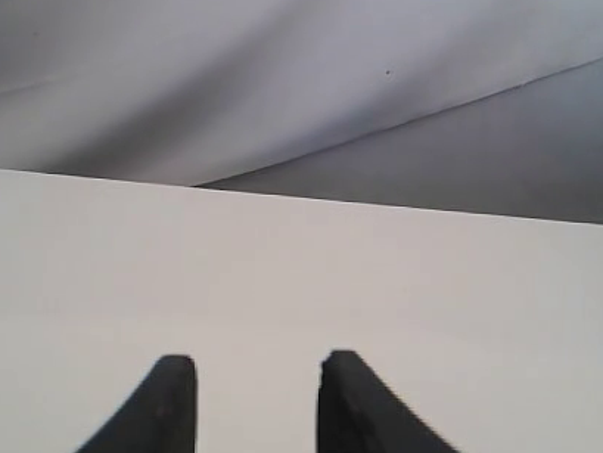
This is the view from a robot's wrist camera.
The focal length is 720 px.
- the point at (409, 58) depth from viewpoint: 949 mm
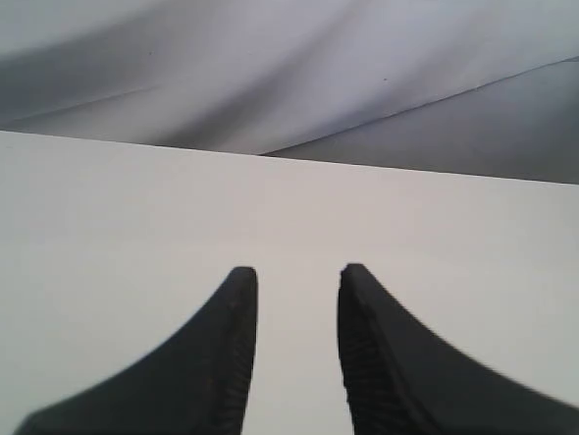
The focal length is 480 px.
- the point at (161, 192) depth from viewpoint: 593 mm
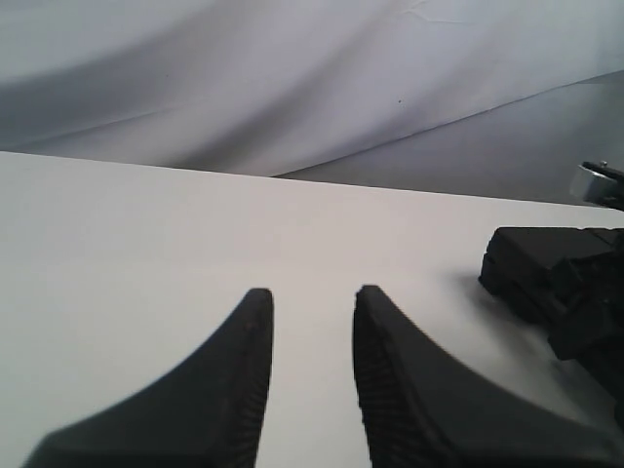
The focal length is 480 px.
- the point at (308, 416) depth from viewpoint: 346 mm
